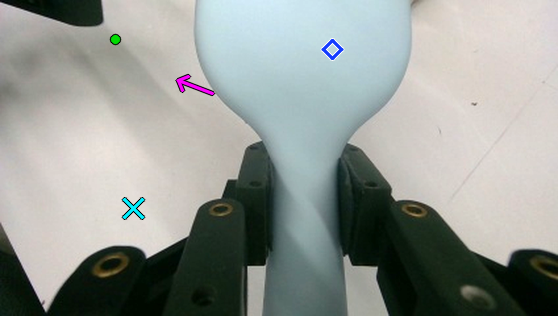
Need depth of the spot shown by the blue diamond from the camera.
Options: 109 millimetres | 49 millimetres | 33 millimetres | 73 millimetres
73 millimetres
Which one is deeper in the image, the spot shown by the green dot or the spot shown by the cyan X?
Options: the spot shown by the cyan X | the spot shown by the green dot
the spot shown by the green dot
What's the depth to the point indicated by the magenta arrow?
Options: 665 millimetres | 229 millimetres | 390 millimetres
229 millimetres
